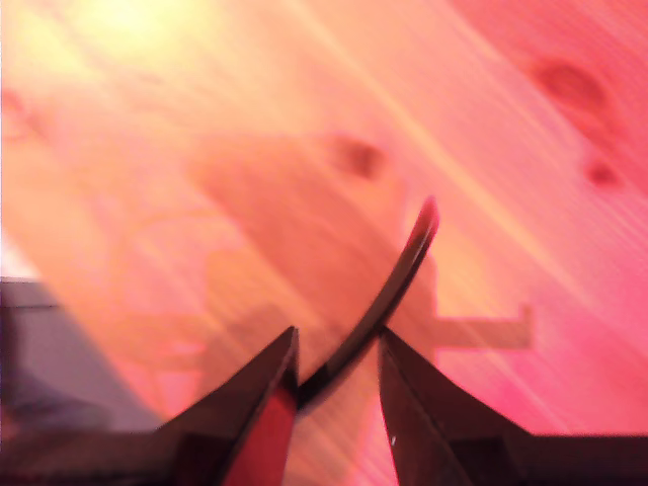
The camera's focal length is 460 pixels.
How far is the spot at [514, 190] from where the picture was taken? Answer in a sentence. The spot at [514, 190] has a depth from the camera of 0.20 metres.
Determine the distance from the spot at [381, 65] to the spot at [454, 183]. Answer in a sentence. The direct distance between the spot at [381, 65] and the spot at [454, 183] works out to 0.06 metres.
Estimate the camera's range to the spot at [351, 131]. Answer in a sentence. Seen from the camera, the spot at [351, 131] lies at a depth of 0.21 metres.
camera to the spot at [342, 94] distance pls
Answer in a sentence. From the viewpoint of this photo, the spot at [342, 94] is 0.21 metres away.
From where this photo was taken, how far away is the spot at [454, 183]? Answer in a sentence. The camera's distance to the spot at [454, 183] comes out to 0.21 metres.
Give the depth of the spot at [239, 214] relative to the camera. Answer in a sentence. The camera's distance to the spot at [239, 214] comes out to 0.21 metres.
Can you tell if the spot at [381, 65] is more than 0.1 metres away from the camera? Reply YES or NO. YES
